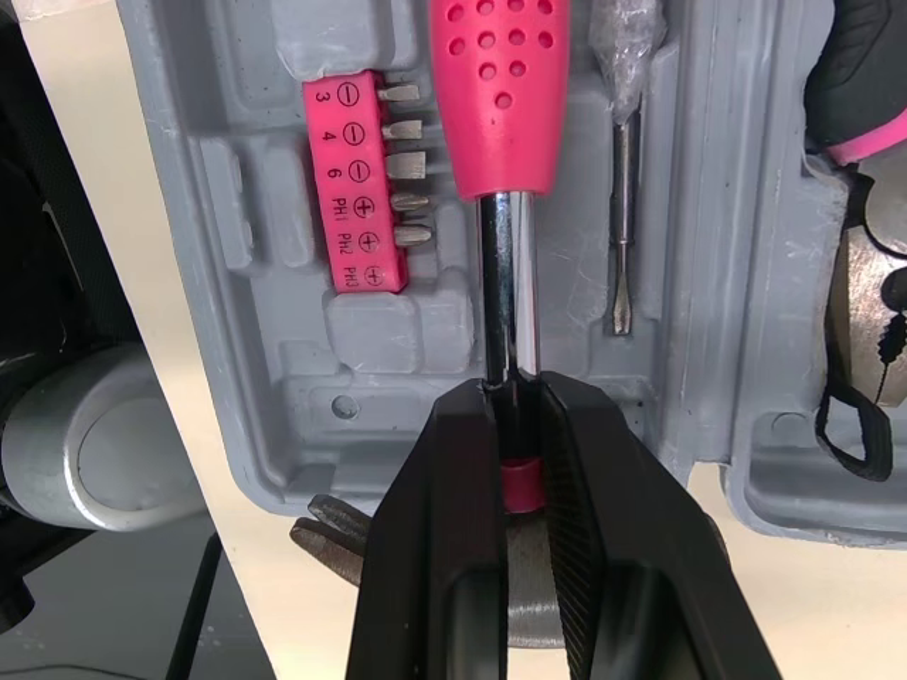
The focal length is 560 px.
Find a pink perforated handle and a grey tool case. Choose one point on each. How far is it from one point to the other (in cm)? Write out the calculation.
Pink perforated handle: pixel (499, 50), depth ≈ 8.3 cm
Grey tool case: pixel (326, 378), depth ≈ 15.2 cm
Gap in the image plane ≈ 6.8 cm
Depth gap = 15.2 − 8.3 = 6.9 cm
Straight-line distance = √(gap in the image plane² + depth gap²) = √(6.8² + 6.9²) = 9.7 cm
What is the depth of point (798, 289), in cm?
12.0
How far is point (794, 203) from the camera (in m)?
0.114
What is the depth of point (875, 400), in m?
0.123
